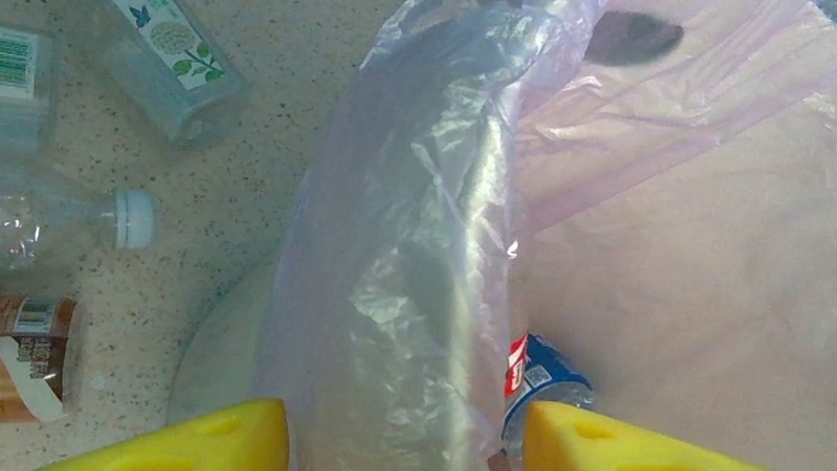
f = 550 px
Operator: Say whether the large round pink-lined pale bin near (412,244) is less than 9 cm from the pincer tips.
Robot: yes
